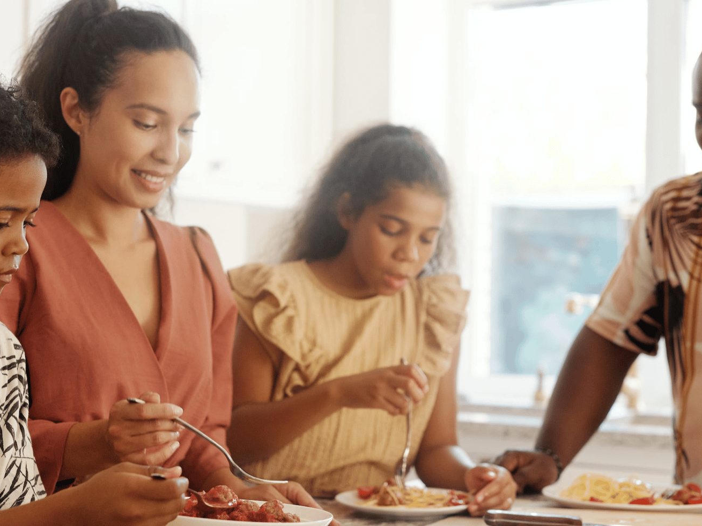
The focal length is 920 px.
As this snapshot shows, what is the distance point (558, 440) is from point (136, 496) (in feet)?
3.82

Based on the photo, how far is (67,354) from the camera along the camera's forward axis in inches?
47.2

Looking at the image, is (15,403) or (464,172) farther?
(464,172)

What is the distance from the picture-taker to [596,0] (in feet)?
10.9

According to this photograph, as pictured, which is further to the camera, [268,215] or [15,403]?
[268,215]

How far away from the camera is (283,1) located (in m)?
2.80

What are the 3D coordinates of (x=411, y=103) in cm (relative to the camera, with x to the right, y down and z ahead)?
(21, -55, 315)

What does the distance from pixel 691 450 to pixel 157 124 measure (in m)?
1.15

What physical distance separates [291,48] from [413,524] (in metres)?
1.90

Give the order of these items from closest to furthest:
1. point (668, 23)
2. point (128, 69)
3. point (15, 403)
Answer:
point (15, 403), point (128, 69), point (668, 23)

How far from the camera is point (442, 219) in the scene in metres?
1.74

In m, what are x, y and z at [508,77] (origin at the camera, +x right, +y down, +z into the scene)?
(0.59, -0.70, 3.46)

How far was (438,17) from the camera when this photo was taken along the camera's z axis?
3.37 meters

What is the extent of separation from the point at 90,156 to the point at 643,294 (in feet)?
3.64

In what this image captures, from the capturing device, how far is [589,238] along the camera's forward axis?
3.34 m

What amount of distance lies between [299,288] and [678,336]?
28.9 inches

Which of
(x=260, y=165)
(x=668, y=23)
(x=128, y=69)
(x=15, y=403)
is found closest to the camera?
(x=15, y=403)

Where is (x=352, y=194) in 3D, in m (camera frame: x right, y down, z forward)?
(0.00, -0.14, 1.82)

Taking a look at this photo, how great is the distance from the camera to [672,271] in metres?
1.78

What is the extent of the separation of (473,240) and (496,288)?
20 centimetres

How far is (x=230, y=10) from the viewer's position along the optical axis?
2.50 metres

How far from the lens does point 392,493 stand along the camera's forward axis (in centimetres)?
135

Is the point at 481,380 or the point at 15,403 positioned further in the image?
the point at 481,380
